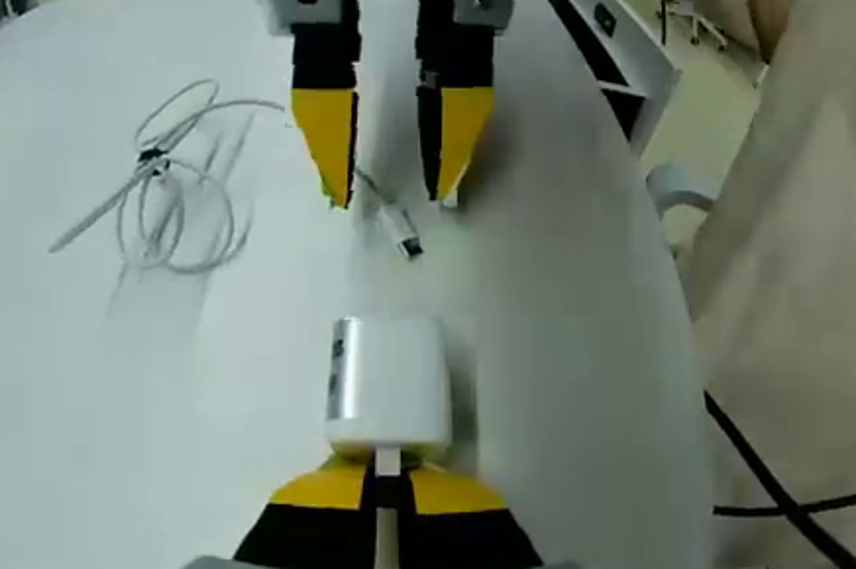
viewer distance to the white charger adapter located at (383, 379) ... 10.7 centimeters
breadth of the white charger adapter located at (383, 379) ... 3.3 centimeters
